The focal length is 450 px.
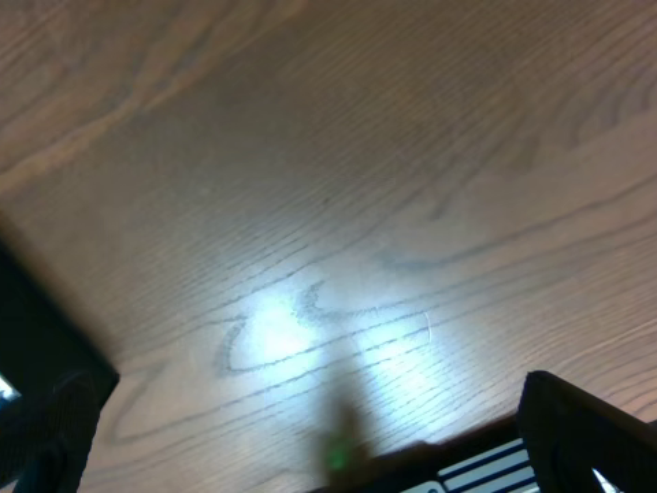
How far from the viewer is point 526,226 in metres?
0.35

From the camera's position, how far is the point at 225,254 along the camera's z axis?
1.165ft

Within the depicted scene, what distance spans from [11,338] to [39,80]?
0.626 ft

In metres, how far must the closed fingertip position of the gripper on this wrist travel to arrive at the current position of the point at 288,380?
0.31

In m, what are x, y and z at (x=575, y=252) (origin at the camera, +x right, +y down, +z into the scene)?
(0.194, 0.005, 0.360)

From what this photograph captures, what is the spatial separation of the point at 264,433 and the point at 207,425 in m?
0.05

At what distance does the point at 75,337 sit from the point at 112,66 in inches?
8.91

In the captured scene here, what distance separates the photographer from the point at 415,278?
36.5cm

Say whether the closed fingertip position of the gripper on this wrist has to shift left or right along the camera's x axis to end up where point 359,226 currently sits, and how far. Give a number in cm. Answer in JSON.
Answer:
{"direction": "right", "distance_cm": 2.9}

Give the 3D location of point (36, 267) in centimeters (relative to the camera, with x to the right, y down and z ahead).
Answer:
(-24.4, 1.8, 35.6)

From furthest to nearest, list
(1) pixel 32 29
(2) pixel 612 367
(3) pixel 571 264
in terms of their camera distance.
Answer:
(2) pixel 612 367, (3) pixel 571 264, (1) pixel 32 29

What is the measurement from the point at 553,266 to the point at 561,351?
3.17 inches

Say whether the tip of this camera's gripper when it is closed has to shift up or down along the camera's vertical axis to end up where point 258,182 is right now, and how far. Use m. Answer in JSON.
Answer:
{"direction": "up", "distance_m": 0.083}

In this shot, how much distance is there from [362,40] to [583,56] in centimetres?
15.3

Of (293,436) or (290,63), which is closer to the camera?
(290,63)

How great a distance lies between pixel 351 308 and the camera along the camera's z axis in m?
0.37

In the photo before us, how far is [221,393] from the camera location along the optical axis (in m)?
0.40

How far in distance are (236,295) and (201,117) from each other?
0.14 metres

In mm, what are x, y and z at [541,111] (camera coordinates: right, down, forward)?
(152, -96, 324)

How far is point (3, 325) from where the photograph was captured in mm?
312

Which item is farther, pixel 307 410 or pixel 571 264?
pixel 307 410

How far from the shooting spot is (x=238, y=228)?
1.143 feet

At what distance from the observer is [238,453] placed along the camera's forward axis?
42.2cm

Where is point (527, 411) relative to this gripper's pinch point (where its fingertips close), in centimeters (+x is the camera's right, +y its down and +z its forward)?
(4.7, 0.0, 0.1)

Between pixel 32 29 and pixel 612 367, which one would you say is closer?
pixel 32 29

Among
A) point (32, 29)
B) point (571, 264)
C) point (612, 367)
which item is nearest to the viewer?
point (32, 29)

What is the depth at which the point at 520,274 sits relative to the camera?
365mm
